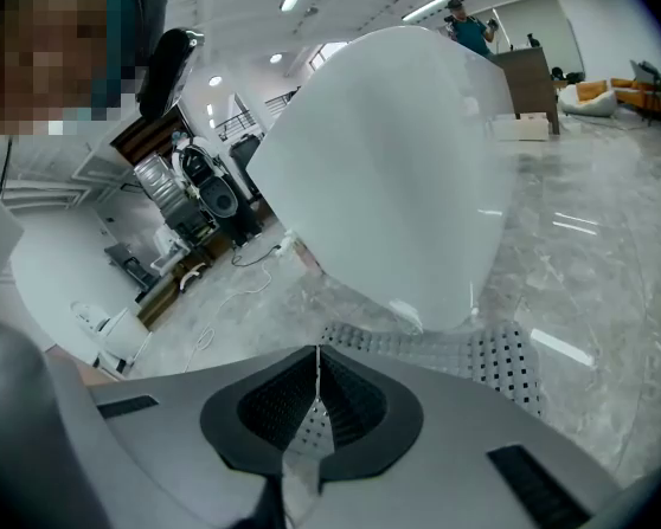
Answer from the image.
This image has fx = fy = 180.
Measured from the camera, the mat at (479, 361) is 309 millimetres away.
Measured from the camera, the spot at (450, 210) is 224 millimetres away.
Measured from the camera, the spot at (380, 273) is 423 millimetres away.
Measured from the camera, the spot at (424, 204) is 220 millimetres away.
